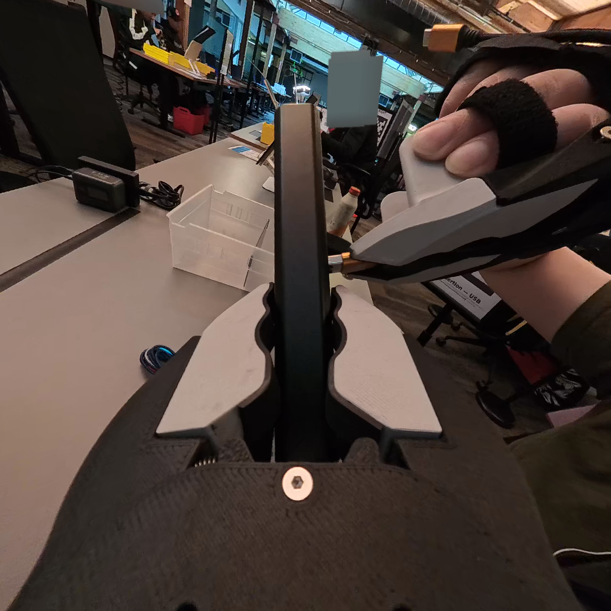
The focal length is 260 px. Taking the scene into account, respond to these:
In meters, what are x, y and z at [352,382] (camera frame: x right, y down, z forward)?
(0.014, 0.022, 0.075)

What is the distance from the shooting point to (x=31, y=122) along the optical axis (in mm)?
597

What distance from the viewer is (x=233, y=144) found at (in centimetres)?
149.8

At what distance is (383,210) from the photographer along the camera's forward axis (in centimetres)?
16.0

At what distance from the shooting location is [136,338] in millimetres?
341

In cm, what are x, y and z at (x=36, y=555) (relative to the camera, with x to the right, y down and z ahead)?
(-19.5, 18.1, 18.5)

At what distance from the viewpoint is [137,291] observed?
1.315 feet

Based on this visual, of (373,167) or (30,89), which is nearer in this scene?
(30,89)

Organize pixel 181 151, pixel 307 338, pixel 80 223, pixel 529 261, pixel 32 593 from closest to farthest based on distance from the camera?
1. pixel 32 593
2. pixel 307 338
3. pixel 529 261
4. pixel 80 223
5. pixel 181 151

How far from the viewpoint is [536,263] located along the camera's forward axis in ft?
1.05

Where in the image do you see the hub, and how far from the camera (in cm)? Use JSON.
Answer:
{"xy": [299, 231], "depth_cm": 11.2}

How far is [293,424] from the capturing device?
99mm

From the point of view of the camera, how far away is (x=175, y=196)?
0.62 meters

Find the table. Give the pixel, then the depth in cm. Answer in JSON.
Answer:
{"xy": [66, 313], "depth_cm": 33.1}

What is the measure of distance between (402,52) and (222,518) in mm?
7048

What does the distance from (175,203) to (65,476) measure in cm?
58.4

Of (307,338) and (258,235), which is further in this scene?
(258,235)

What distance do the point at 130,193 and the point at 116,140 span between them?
1.859ft

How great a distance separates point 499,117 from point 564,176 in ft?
0.11
